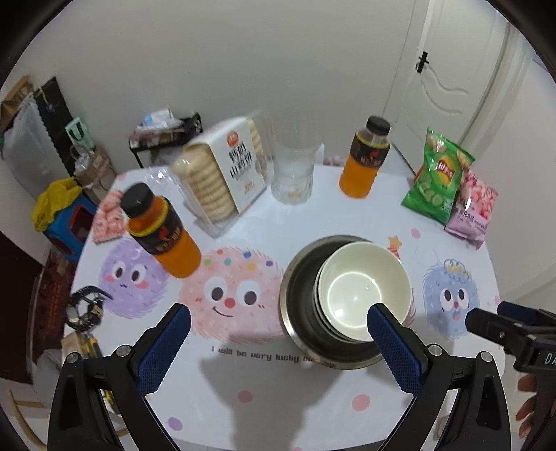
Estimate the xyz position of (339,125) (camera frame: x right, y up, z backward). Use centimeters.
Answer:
(29.2, 57.6, -89.9)

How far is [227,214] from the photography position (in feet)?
1.183

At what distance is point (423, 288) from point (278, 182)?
32.8 centimetres

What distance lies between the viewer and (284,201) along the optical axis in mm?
392

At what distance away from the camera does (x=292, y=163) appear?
1.049 feet

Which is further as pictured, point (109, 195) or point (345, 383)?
point (109, 195)

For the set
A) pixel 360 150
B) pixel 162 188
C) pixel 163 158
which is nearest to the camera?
pixel 360 150

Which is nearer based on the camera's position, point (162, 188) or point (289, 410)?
point (289, 410)

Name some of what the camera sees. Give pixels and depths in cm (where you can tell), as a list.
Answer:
- round cartoon-print table [278,215]: 38.5 cm
- biscuit pack [222,167]: 29.7 cm
- glass [294,173]
- steel bowl [301,295]: 26.8 cm
- watch [87,309]
- green chips bag [438,177]: 33.4 cm

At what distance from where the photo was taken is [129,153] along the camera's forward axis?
0.980 meters

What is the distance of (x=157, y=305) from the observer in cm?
29.7

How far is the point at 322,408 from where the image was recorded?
0.233m

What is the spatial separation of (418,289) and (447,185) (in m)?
0.229

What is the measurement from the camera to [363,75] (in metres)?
0.647

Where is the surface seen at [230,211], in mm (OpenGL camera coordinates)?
(-86, 57, -361)

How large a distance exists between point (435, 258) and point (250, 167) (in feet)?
1.320

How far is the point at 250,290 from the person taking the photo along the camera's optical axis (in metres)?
0.317

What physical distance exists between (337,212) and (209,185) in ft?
0.773
